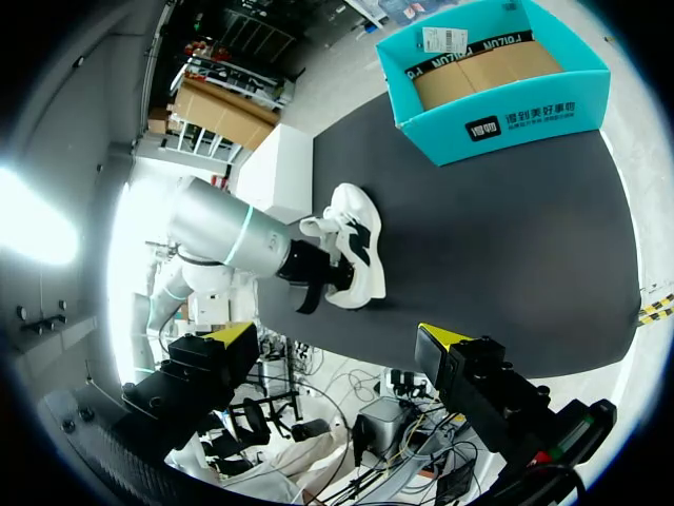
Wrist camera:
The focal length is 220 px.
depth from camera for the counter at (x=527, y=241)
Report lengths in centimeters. That's 26.6 cm.
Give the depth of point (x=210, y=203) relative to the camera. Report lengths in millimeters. Estimated at 256 mm.
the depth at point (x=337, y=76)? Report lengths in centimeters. Roughly 208.4 cm from the viewpoint.
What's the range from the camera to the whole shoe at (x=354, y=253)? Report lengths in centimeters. 42.9 cm, roughly.
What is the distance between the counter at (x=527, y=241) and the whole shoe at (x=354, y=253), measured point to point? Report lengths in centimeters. About 32.1 cm apart.
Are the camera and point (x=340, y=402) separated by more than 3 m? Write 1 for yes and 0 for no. 0
